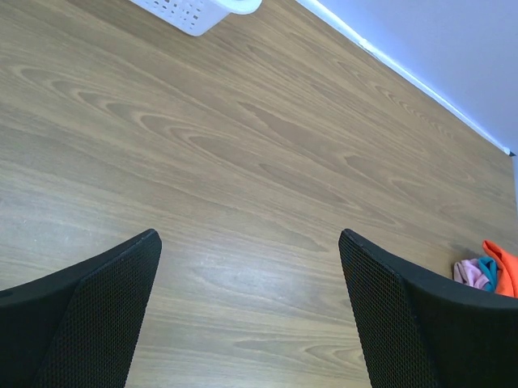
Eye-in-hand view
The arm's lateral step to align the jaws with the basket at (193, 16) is 2.7 in left.
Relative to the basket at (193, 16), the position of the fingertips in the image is lower.
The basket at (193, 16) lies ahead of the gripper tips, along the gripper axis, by 11.8 in.
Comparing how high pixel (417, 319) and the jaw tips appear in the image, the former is lower.
